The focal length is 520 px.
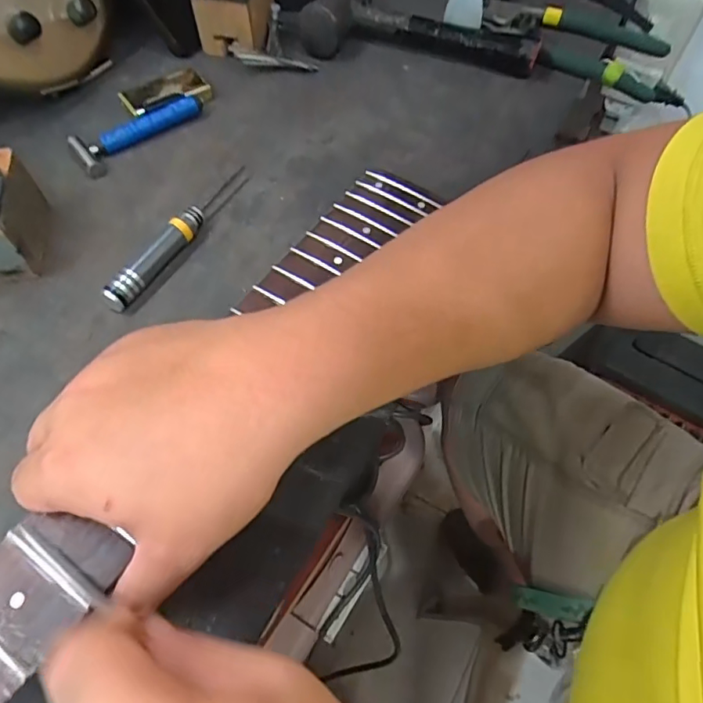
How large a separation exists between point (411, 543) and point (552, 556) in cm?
55.4

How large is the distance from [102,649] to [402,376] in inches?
6.20

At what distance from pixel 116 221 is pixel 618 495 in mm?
472

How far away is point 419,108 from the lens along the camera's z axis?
45.3 centimetres

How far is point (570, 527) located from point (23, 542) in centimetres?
43.5

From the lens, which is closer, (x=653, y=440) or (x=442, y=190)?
(x=442, y=190)

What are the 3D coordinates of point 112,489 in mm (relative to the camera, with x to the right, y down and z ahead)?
(-94, 54, 206)

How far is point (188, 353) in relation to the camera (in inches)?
9.04

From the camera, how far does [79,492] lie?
0.21m

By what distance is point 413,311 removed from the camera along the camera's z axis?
24.9cm

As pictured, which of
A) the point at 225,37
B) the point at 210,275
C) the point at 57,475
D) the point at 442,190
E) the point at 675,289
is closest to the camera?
the point at 57,475

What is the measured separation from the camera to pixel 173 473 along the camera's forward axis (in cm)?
20.7

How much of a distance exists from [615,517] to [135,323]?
42.3 cm

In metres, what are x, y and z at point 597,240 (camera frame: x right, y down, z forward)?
(0.138, -0.062, 0.293)

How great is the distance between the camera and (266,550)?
0.26 meters

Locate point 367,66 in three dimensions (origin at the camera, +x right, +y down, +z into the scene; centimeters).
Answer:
(1.5, -26.9, 49.3)

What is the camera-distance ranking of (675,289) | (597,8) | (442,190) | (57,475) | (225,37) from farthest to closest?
(597,8) > (225,37) > (442,190) > (675,289) > (57,475)

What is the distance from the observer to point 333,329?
0.760 feet

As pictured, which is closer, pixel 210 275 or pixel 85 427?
pixel 85 427

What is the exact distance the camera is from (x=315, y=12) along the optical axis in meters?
0.45

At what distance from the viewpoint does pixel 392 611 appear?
0.94 meters

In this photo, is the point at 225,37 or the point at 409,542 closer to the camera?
the point at 225,37

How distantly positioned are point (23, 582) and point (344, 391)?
0.516 ft
